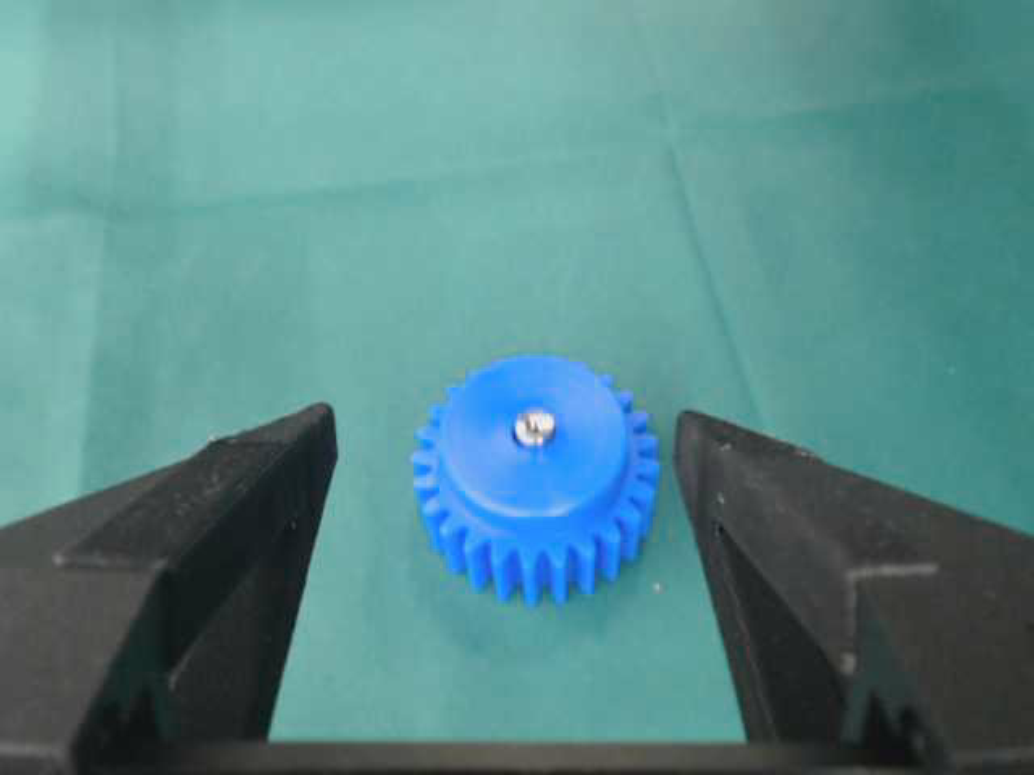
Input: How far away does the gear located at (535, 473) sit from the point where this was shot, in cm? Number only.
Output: 31.5
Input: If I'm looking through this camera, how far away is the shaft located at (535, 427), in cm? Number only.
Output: 32.1
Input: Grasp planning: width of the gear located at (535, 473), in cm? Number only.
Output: 7.7
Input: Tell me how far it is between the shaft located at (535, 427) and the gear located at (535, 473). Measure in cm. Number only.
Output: 1.5
